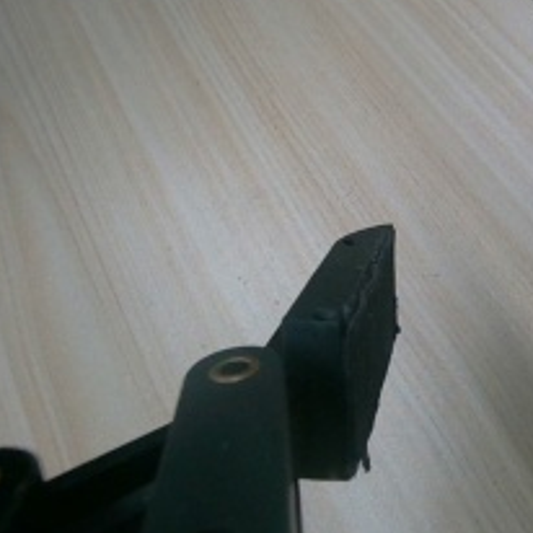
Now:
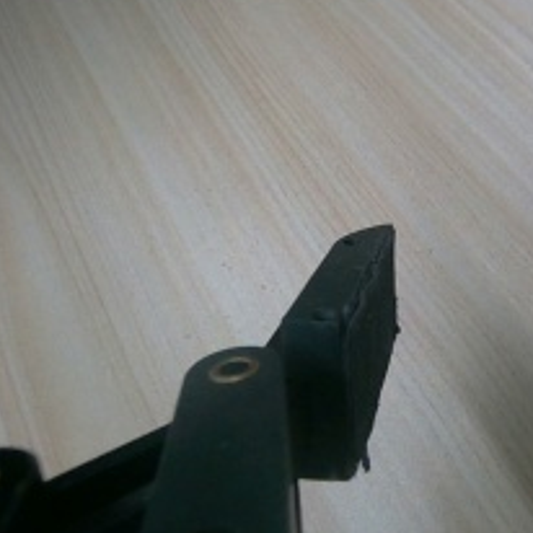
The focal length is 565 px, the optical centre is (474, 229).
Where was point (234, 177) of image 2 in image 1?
[249, 192]
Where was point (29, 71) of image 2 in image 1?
[49, 74]
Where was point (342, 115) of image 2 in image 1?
[356, 136]
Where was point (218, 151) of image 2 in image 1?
[234, 166]
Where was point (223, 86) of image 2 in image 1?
[240, 100]
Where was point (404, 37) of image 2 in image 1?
[417, 60]
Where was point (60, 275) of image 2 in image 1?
[81, 281]
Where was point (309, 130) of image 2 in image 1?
[323, 150]
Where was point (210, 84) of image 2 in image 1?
[227, 97]
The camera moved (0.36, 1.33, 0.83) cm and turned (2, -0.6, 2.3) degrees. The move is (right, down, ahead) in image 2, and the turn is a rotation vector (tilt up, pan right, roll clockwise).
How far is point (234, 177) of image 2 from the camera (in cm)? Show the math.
Match in image 1: (249, 192)
Lens distortion: small
Without the rotation = (249, 192) rotated by (-2, 0.6, -2.3) degrees = (255, 221)
Shift in y = 221 - 177 = 44 px
Pixels from centre = 221 - 229 = -8 px
Depth = (focal length * move down - pixels from centre * move ahead) / shift = (565 * 1.33 - (-8) * 0.83) / 44 = (751.45 - (-6.64)) / 44 = 758.09 / 44 = 17.2 cm
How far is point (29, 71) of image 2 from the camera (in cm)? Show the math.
Match in image 1: (49, 74)
Lens distortion: too large to triangulate
Depth: about 20.4 cm
